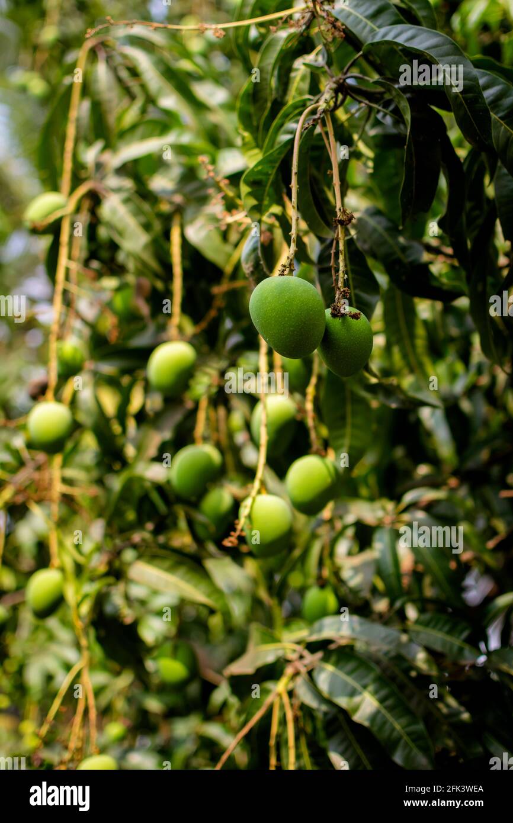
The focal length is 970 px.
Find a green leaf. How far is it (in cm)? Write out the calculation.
Pixel: (417, 152)
Endpoints: (413, 99), (422, 211)
Size in the image = sqrt((422 - 413)^2 + (211 - 99)^2) = 112 px
Real size: about 10.5 cm
Depth = focal length * real size / size in the image = 970 * 10.5 / 112 = 90.9 cm
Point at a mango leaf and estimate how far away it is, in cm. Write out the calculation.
Pixel: (485, 286)
Endpoints: (488, 201), (488, 359)
Size in the image = 359 - 201 = 158 px
Real size: about 16.4 cm
Depth = focal length * real size / size in the image = 970 * 16.4 / 158 = 100.7 cm
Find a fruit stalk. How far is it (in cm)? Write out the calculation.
Pixel: (294, 189)
Endpoints: (287, 272), (308, 106)
Size in the image = sqrt((308 - 287)^2 + (272 - 106)^2) = 167 px
Real size: about 13.8 cm
Depth = focal length * real size / size in the image = 970 * 13.8 / 167 = 80.2 cm
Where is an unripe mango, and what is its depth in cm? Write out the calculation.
Pixel: (288, 315)
Endpoints: (267, 278), (310, 353)
Size in the image = sqrt((310 - 267)^2 + (353 - 278)^2) = 86 px
Real size: about 6.9 cm
Depth = focal length * real size / size in the image = 970 * 6.9 / 86 = 77.8 cm
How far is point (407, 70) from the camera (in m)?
0.888
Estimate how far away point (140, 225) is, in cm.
131.1
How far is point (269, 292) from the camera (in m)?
0.791
